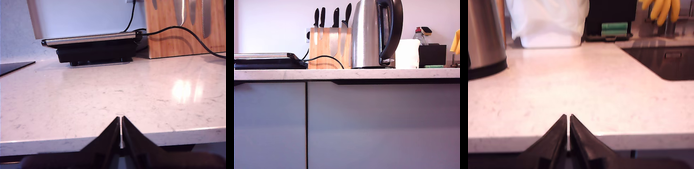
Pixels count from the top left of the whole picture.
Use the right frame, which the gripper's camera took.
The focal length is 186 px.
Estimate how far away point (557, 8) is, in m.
0.568
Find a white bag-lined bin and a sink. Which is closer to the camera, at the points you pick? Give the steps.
White bag-lined bin: pixel (548, 14), depth ≈ 57.4 cm
Sink: pixel (669, 61), depth ≈ 74.9 cm
Compare the depths: 57.4 < 74.9
Closer to the camera: white bag-lined bin
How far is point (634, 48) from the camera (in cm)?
72.7
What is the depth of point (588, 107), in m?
0.227
